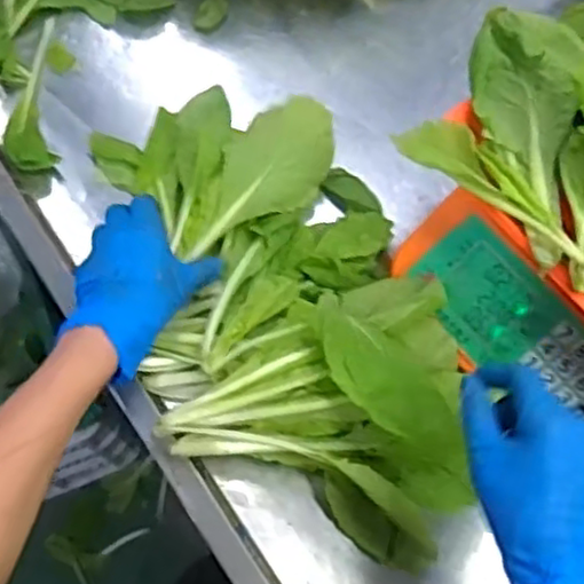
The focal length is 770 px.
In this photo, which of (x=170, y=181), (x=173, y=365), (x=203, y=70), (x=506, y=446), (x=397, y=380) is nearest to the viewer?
(x=506, y=446)

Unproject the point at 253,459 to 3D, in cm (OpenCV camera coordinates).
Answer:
(-2.8, 12.3, 56.3)

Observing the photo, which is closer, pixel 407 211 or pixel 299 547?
pixel 299 547

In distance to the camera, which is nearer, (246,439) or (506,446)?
(506,446)

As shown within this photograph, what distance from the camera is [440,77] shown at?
716 mm

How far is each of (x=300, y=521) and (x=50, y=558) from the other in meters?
0.967

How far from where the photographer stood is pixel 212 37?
28.27 inches

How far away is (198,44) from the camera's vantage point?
2.350 ft

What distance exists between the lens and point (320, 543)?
553 mm

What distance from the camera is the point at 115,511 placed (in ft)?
4.496

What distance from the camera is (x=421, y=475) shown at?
559mm

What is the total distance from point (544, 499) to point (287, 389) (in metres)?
0.192

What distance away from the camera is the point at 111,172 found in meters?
0.655

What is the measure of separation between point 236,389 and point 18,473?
158mm

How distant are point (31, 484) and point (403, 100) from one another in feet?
1.495

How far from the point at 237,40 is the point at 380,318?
0.326 m

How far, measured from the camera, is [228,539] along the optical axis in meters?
0.536

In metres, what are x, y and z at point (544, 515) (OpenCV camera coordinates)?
(0.130, 0.115, 0.395)

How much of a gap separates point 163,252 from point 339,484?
0.209m

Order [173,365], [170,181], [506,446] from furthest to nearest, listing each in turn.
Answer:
1. [170,181]
2. [173,365]
3. [506,446]

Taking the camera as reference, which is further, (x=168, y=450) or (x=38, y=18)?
(x=38, y=18)

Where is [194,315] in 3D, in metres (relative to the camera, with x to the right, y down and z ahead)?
(-0.074, 0.018, 0.587)

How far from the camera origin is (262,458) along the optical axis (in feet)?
1.803
